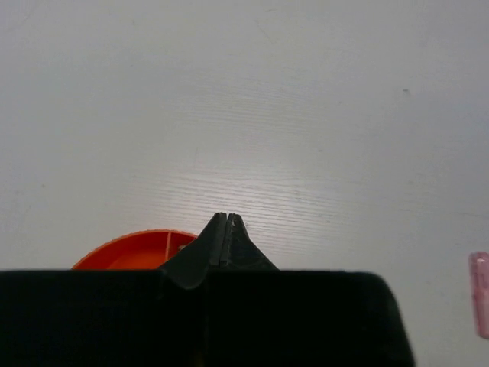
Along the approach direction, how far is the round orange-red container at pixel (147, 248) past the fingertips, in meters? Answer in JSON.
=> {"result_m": 0.021}
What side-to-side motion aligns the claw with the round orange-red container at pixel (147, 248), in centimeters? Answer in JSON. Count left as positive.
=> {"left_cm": 6.2}
